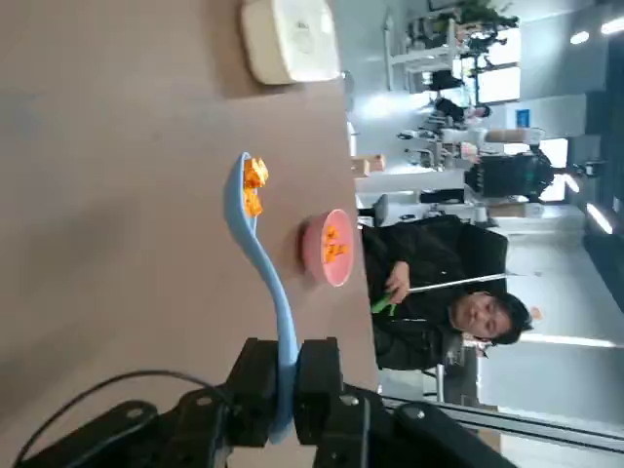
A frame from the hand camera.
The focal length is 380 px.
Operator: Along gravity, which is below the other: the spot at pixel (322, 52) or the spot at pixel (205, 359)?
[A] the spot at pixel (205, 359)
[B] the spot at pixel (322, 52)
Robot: A
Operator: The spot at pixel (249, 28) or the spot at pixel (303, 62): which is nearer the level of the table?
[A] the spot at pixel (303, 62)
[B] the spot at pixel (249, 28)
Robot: B
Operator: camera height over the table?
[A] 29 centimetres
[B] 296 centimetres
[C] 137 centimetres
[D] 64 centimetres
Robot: A
